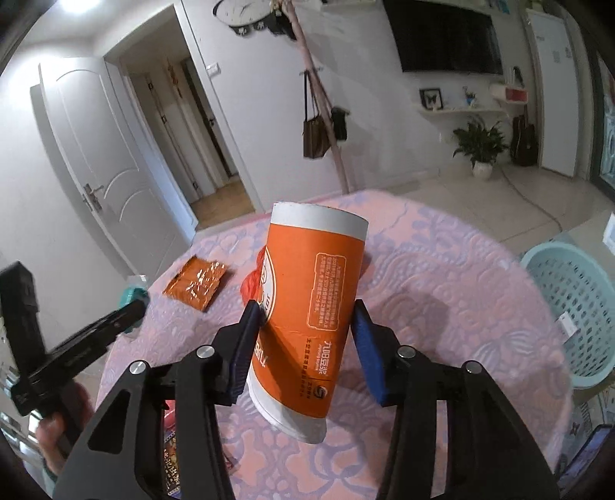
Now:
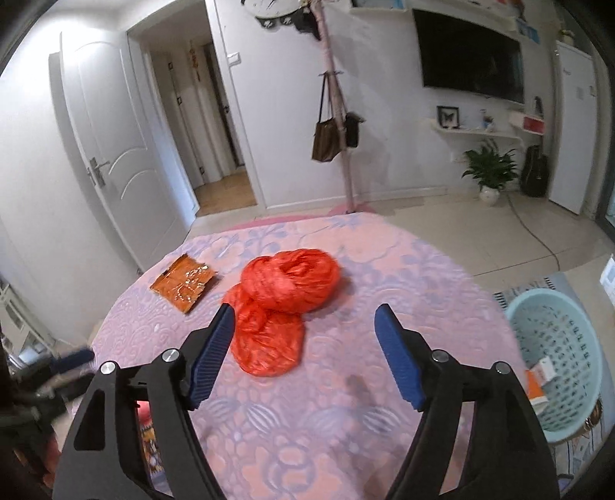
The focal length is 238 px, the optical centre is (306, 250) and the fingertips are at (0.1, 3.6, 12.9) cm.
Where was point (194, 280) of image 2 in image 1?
[207, 278]
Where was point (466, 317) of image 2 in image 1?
[485, 269]
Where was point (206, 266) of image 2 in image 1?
[218, 263]
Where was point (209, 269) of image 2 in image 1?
[221, 265]
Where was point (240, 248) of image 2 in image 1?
[250, 241]
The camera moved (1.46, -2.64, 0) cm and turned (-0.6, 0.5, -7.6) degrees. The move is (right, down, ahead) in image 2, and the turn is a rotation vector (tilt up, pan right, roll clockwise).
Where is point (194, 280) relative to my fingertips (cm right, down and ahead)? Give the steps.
In image 1: (207, 278)
Lens distortion: too large to triangulate
Depth ≈ 30.7 cm
Right of the camera ≈ -15.9 cm
Down from the camera ≈ 4.3 cm
Offset = (right, down, depth) - fingertips = (-15.9, 4.3, 30.7) - (0.1, 3.6, 12.9) = (-16.0, 0.7, 17.8) cm
If I closed now, would that point be between the fingertips? no
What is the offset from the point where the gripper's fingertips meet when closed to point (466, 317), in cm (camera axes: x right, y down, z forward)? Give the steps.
In image 1: (485, 269)
Lens distortion: too large to triangulate
Depth ≈ 19.4 cm
Right of the camera ≈ 16.2 cm
Down from the camera ≈ 6.8 cm
Offset = (right, down, depth) - fingertips = (16.2, 6.8, 19.4) - (0.1, 3.6, 12.9) = (16.1, 3.2, 6.5) cm
If I closed now, would that point be between the fingertips? no
